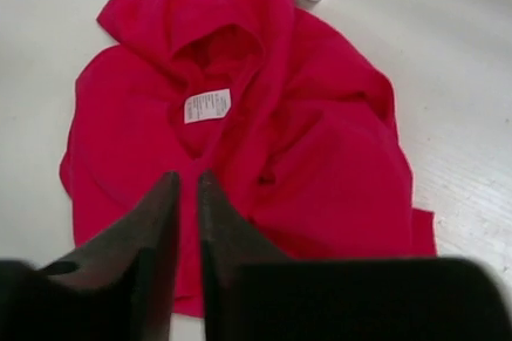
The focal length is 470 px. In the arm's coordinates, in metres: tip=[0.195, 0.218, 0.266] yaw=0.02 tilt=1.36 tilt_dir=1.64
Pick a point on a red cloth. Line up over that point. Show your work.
Red cloth: at (305, 157)
Where the gripper would land: (279, 285)
Offset right in the picture ≈ 0.033 m
Offset up in the picture ≈ 0.075 m
Picture right, in the arm's axes = (cos(yaw), sin(yaw)) = (cos(0.02), sin(0.02)) = (1.000, 0.020)
Picture up, in the arm's axes = (-sin(yaw), cos(yaw)) = (-0.020, 1.000)
Move = offset right · picture right + offset up · picture up = 0.033 · (1.000, 0.020) + 0.075 · (-0.020, 1.000) = (0.032, 0.076) m
Goal = tip + move = (0.195, 0.218) + (0.032, 0.076) = (0.227, 0.294) m
Distance to move = √(0.032² + 0.076²) = 0.082 m
Lined up already (within 0.02 m)? 0.082 ≥ 0.02, so no
